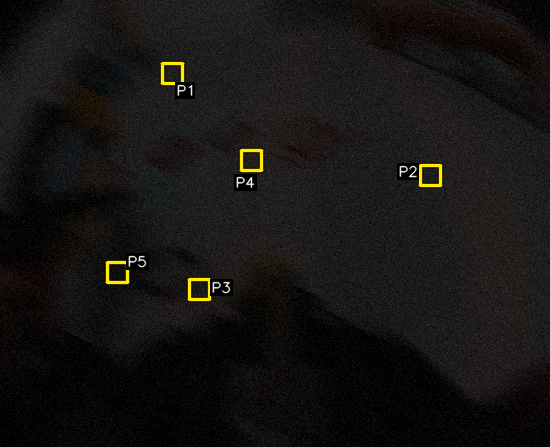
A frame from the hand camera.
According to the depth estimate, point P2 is 0.197 meters from the camera.
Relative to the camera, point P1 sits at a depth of 0.642 meters.
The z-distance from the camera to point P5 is 0.195 meters.
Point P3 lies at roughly 0.174 meters from the camera.
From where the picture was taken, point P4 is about 0.241 meters away.
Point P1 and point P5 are 0.871 meters apart.
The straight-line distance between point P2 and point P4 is 0.214 meters.
